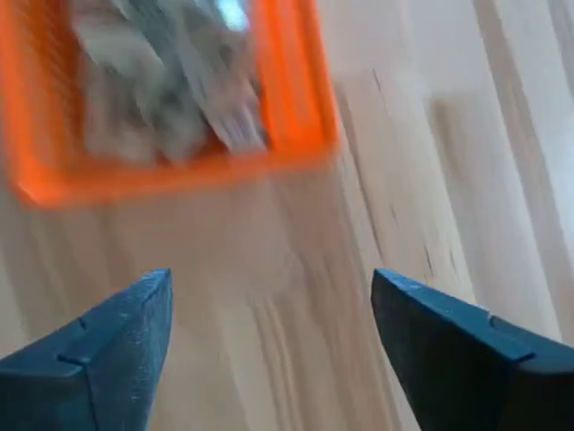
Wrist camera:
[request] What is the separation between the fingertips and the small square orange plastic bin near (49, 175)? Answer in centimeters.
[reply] 9.5 centimeters
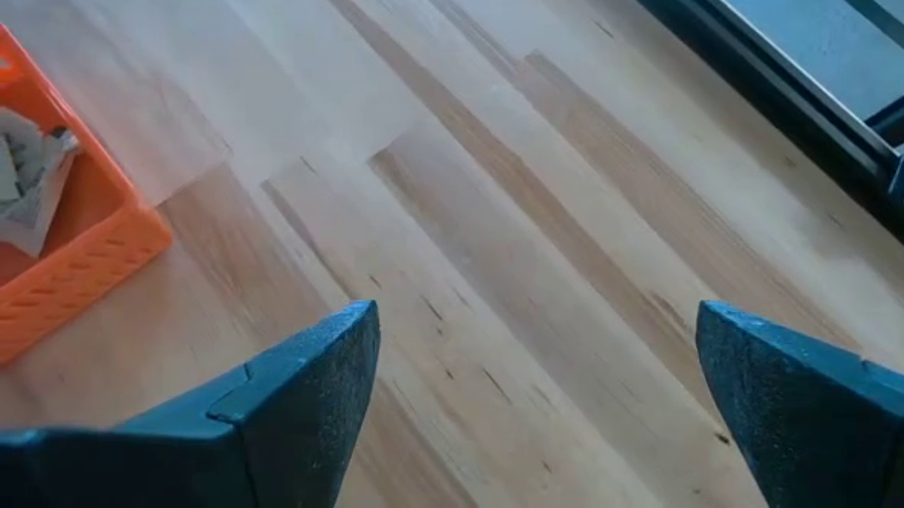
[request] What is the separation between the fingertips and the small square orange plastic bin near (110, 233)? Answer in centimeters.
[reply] 16.9 centimeters
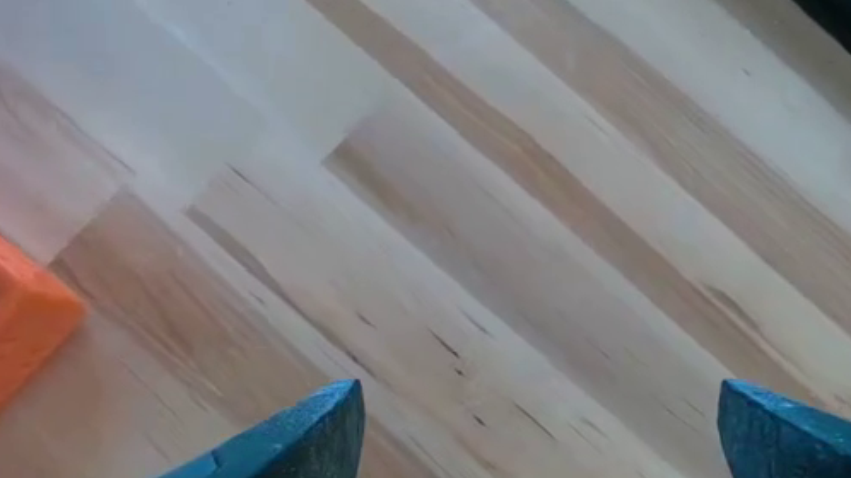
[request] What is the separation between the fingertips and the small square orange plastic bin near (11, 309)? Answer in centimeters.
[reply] 13.9 centimeters
